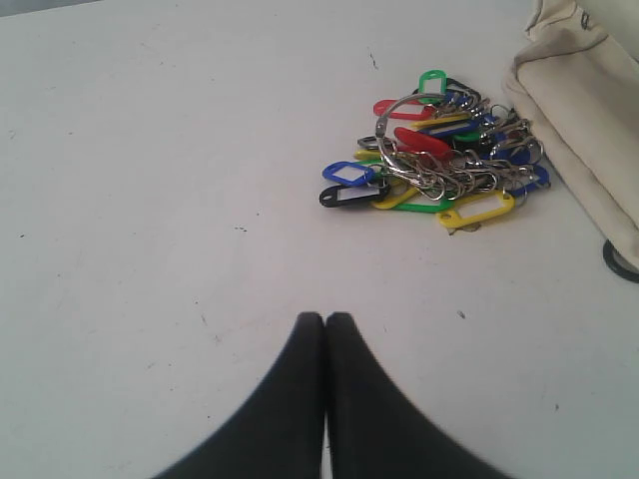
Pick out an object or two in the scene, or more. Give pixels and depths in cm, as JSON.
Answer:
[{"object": "tags", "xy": [433, 171], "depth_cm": 31.7}]

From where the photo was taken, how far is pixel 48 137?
16.67 inches

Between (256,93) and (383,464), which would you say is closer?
(383,464)

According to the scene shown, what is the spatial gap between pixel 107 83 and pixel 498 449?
0.456 m

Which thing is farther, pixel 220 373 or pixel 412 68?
pixel 412 68

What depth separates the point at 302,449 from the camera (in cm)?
6.5

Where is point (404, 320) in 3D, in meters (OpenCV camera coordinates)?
(0.045, 0.054, 0.257)

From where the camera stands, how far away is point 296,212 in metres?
0.325

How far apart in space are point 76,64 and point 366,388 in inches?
21.43

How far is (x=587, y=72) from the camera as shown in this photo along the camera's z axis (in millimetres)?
354

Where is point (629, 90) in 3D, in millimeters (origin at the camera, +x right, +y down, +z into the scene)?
(214, -87, 340)

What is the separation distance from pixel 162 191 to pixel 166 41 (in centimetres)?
26.3

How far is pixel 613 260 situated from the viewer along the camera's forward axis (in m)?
0.270

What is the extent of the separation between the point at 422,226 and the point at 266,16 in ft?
1.228

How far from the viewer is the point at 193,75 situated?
480 mm

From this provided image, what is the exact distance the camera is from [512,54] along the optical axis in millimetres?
447

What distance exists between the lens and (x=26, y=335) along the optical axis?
0.274 metres

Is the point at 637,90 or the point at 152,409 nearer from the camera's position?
the point at 152,409
